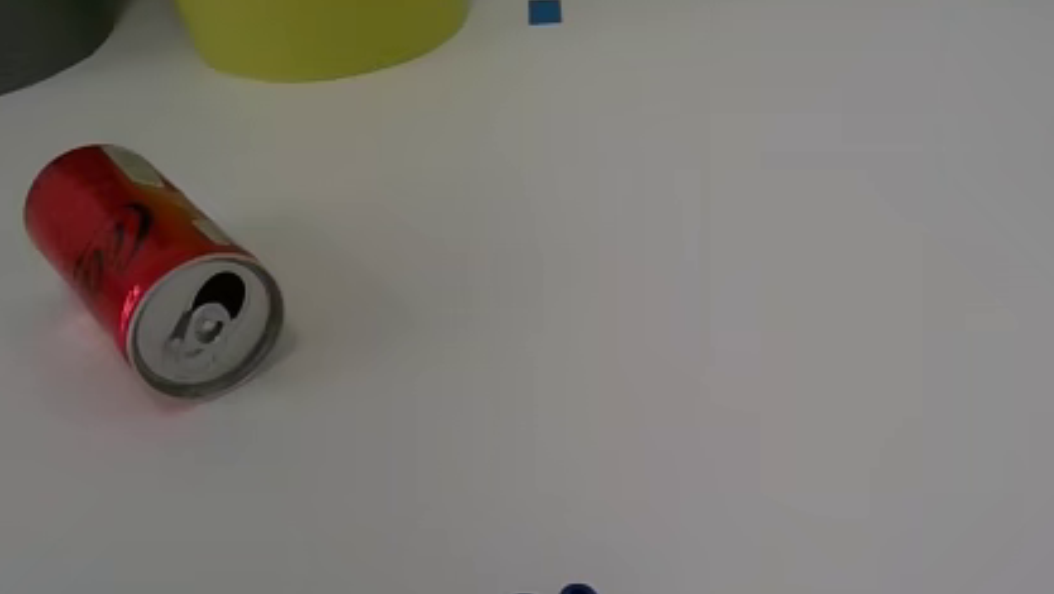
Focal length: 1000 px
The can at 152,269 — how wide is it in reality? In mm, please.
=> 47
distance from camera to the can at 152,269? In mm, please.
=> 304
